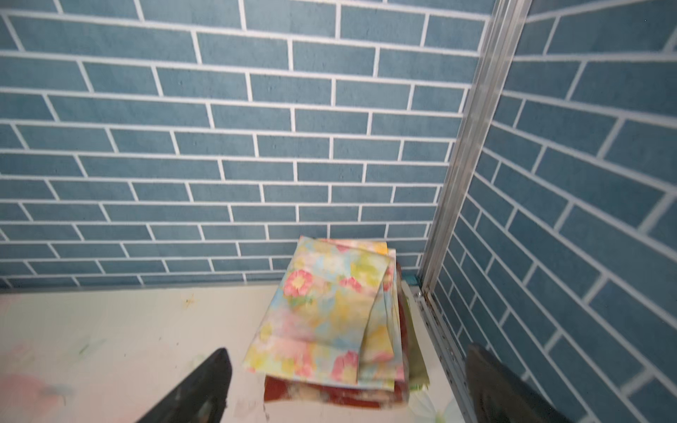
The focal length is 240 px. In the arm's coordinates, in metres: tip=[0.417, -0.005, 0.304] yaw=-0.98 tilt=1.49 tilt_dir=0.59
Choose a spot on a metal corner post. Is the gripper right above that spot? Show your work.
Metal corner post: pixel (465, 175)
Where the gripper would land: below the picture
Gap right in the picture ≈ 0.229 m
Gap up in the picture ≈ 0.354 m
Picture right, in the arm's axes = (cos(yaw), sin(yaw)) = (cos(-0.98), sin(-0.98)) = (0.557, -0.830)
Picture up, in the arm's axes = (-sin(yaw), cos(yaw)) = (0.830, 0.557)
Move = gap right · picture right + gap up · picture up = 0.229 · (0.557, -0.830) + 0.354 · (0.830, 0.557) = (0.421, 0.007) m
Goal = tip + move = (0.417, -0.005) + (0.421, 0.007) = (0.838, 0.002) m
Length of the move = √(0.421² + 0.007²) = 0.421 m
Lined up (within 0.02 m)? 0.421 ≥ 0.02, so no
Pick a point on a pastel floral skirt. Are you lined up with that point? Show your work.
Pastel floral skirt: pixel (330, 311)
Where the gripper would land: below the picture
Gap right in the picture ≈ -0.004 m
Gap up in the picture ≈ 0.181 m
Picture right, in the arm's axes = (cos(yaw), sin(yaw)) = (cos(-0.98), sin(-0.98)) = (0.557, -0.830)
Picture up, in the arm's axes = (-sin(yaw), cos(yaw)) = (0.830, 0.557)
Move = gap right · picture right + gap up · picture up = -0.004 · (0.557, -0.830) + 0.181 · (0.830, 0.557) = (0.148, 0.104) m
Goal = tip + move = (0.417, -0.005) + (0.148, 0.104) = (0.565, 0.099) m
Length of the move = √(0.148² + 0.104²) = 0.181 m
Lined up (within 0.02 m)? 0.181 ≥ 0.02, so no
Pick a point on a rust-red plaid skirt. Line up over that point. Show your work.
Rust-red plaid skirt: pixel (330, 397)
Where the gripper would land: below the picture
Gap right in the picture ≈ 0.002 m
Gap up in the picture ≈ 0.120 m
Picture right, in the arm's axes = (cos(yaw), sin(yaw)) = (cos(-0.98), sin(-0.98)) = (0.557, -0.830)
Picture up, in the arm's axes = (-sin(yaw), cos(yaw)) = (0.830, 0.557)
Move = gap right · picture right + gap up · picture up = 0.002 · (0.557, -0.830) + 0.120 · (0.830, 0.557) = (0.101, 0.065) m
Goal = tip + move = (0.417, -0.005) + (0.101, 0.065) = (0.518, 0.060) m
Length of the move = √(0.101² + 0.065²) = 0.120 m
Lined up before the move (within 0.02 m)? 0.120 ≥ 0.02, so no
